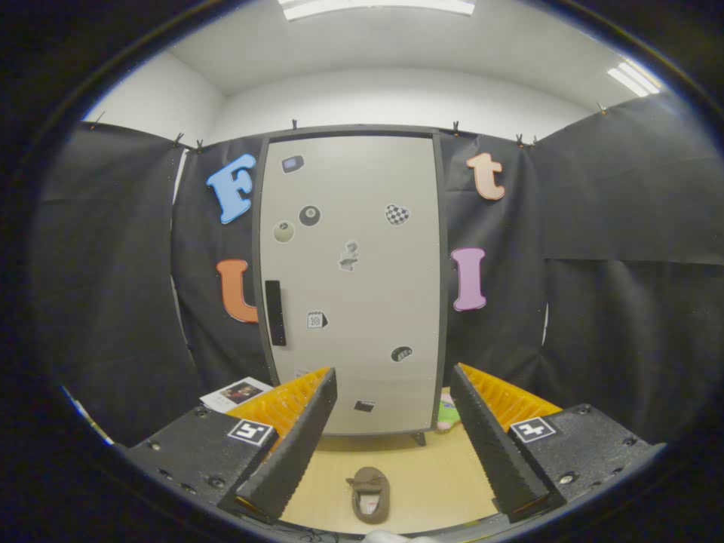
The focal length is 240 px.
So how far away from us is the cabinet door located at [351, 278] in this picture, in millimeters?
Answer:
roughly 486 mm
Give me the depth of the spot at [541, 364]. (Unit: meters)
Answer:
roughly 0.944 m
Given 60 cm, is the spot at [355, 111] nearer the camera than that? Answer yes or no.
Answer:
no
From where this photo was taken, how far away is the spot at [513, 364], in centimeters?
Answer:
roughly 100.4 cm
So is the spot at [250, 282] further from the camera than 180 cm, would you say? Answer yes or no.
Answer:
no
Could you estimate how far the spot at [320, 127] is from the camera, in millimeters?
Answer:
roughly 469 mm
